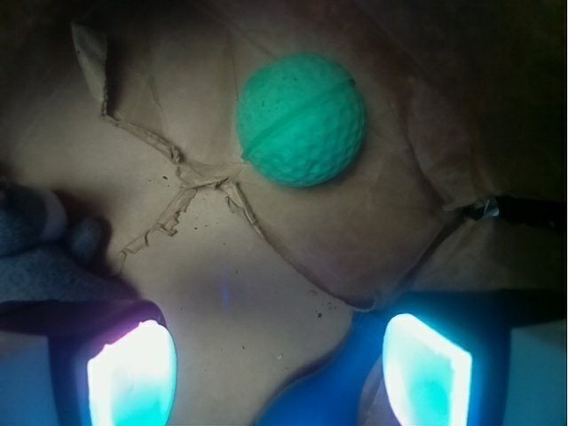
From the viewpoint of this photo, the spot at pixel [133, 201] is 11.2 cm away.
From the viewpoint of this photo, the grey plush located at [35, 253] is 8.6 cm away.
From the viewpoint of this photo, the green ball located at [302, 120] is 8.1 cm away.
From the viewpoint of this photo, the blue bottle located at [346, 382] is 10.0 cm away.
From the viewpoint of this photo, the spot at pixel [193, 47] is 10.5 cm away.
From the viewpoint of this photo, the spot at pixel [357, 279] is 11.1 cm away.
